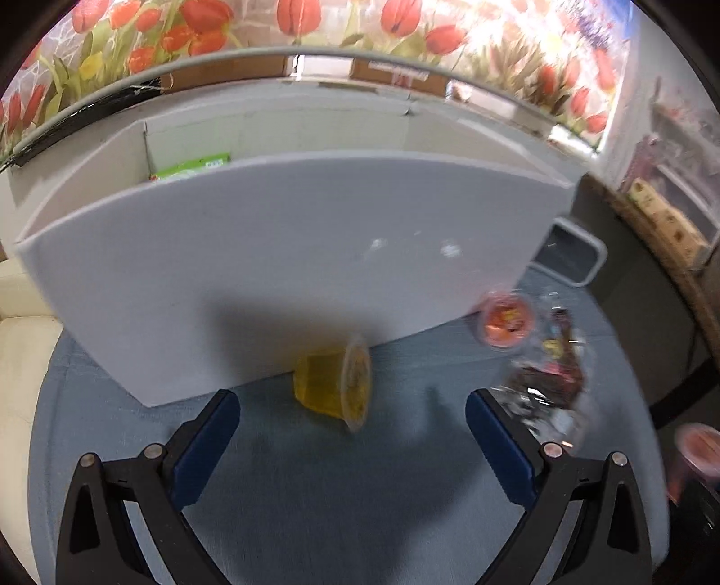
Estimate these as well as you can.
Seen from the camera, pixel (287,435) lies at a depth of 130 mm.
From the lens, pixel (294,455) is about 124 mm away.
In this image, the depth of pixel (339,245) is roughly 97 mm.
Seen from the camera, pixel (205,119) lies at a depth of 175 mm.
Pixel (555,139) sits 473 mm from the camera.
